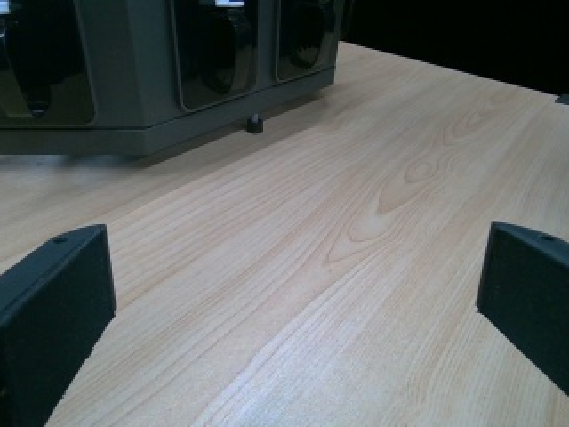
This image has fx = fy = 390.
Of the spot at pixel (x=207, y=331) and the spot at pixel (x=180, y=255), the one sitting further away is the spot at pixel (x=180, y=255).
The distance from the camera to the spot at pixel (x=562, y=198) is 36.2 centimeters.
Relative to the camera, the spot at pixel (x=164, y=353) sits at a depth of 17.8 centimeters.
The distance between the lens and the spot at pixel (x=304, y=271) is 23.8 centimeters.
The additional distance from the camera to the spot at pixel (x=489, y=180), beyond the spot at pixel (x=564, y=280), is 29.7 centimeters.
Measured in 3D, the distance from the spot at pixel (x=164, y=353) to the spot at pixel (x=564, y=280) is 15.8 centimeters.
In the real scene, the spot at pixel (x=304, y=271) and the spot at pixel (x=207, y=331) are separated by 7.3 centimeters, point to point.
